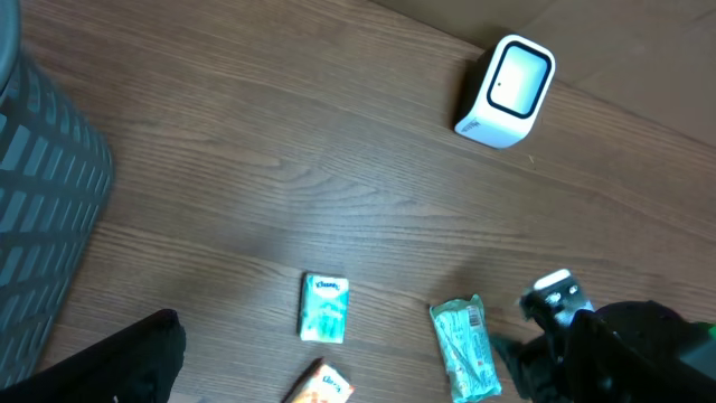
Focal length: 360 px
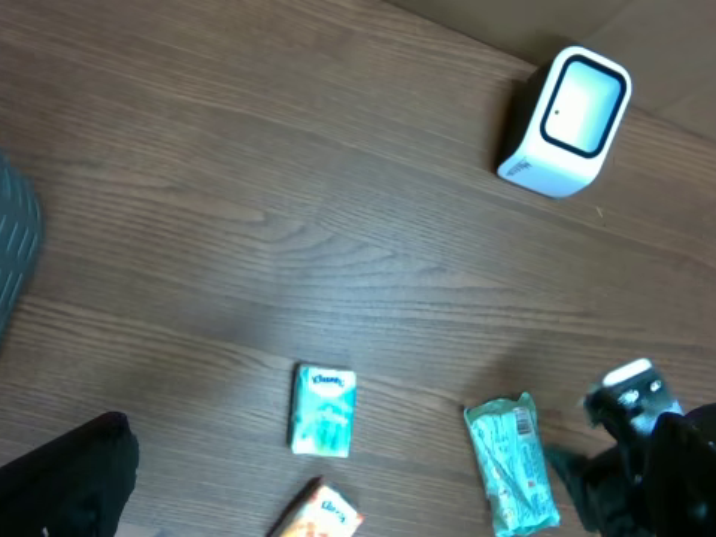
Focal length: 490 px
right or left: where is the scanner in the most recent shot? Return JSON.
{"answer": "right"}
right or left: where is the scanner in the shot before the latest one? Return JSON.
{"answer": "right"}
